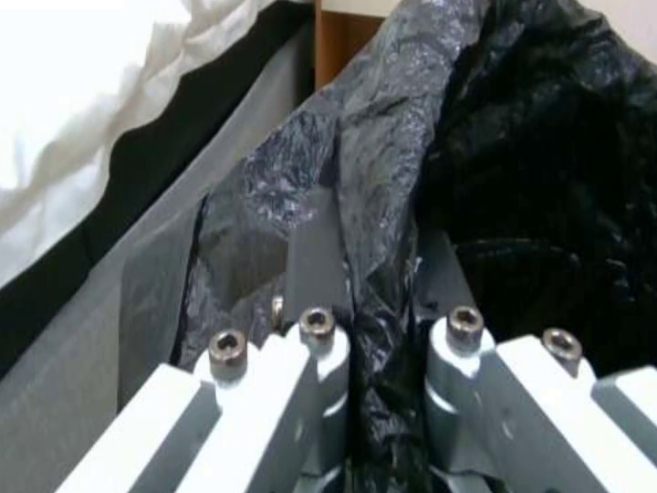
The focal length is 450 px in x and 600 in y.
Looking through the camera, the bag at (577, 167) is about 18 centimetres away.
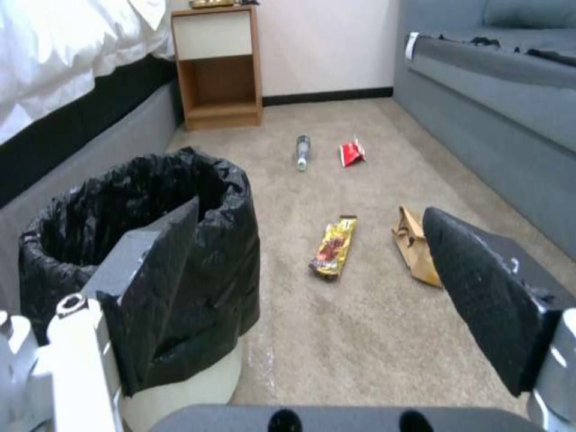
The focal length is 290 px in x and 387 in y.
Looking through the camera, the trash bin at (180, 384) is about 40 centimetres away.
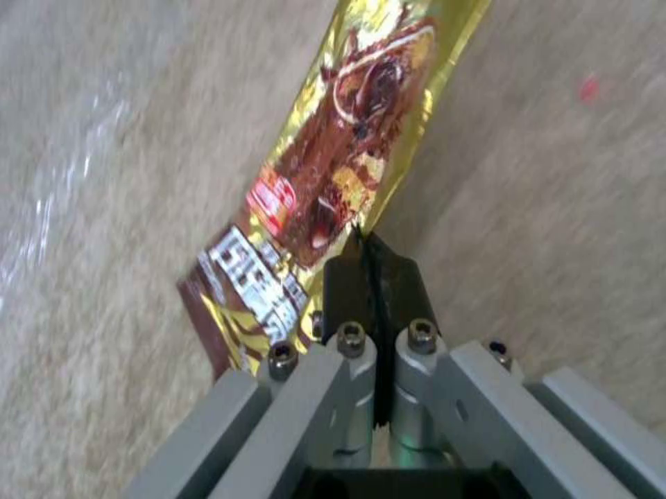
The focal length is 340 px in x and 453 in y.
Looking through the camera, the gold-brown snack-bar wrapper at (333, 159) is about 14 centimetres away.
